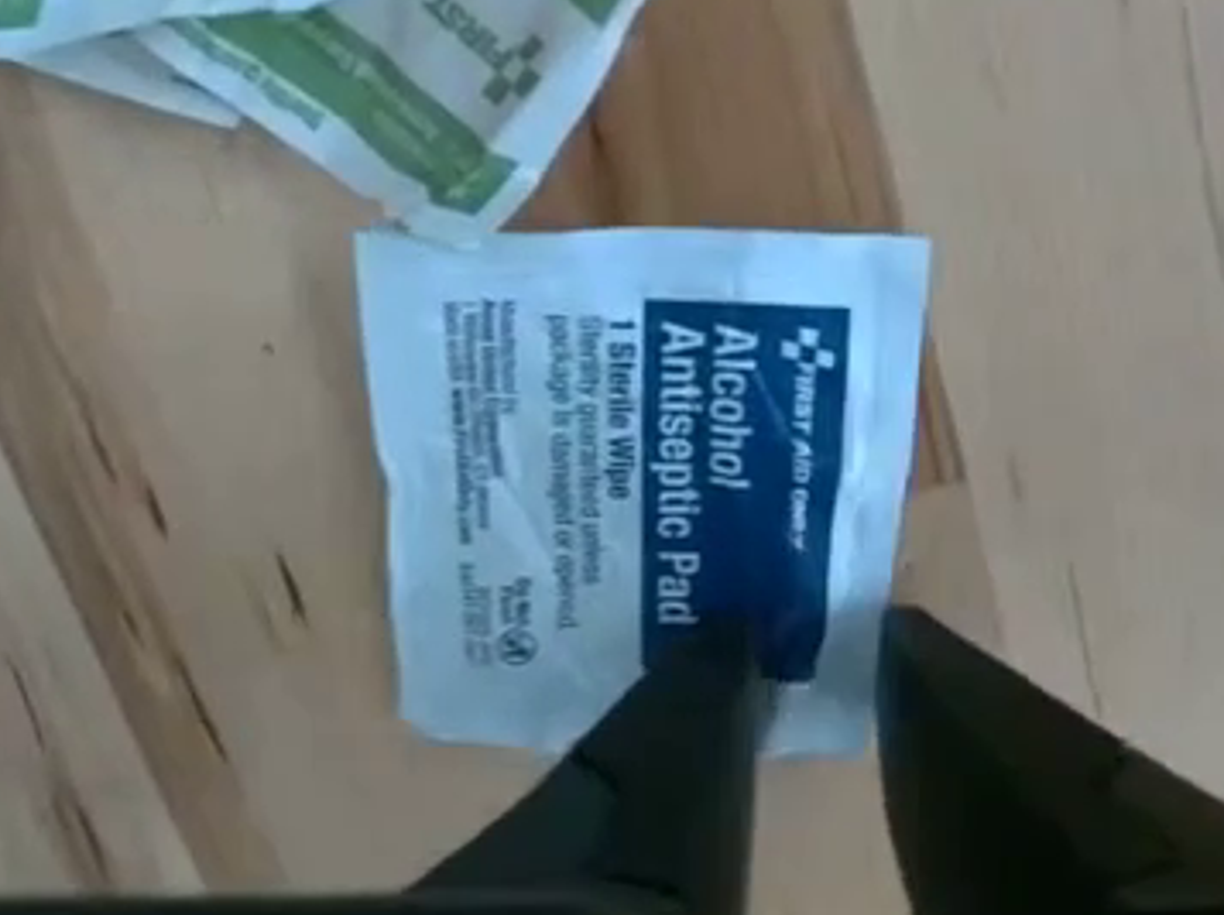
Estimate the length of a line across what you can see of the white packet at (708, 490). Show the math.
Physical size ≈ 4.0 cm
Endpoints: (388, 486), (903, 493)
Size in pixels = √((903 − 388)² + (493 − 486)²) = 515 px
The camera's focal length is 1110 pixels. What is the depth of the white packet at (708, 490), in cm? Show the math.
Distance = focal length × physical size ÷ size in pixels = 1110 × 4.0 ÷ 515 = 8.6 cm
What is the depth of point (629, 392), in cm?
8.1
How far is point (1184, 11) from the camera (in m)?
0.07
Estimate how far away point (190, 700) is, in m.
0.09
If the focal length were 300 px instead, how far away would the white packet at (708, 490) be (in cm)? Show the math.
Distance = focal length × physical size ÷ size in pixels = 300 × 4.0 ÷ 515 = 2.3 cm
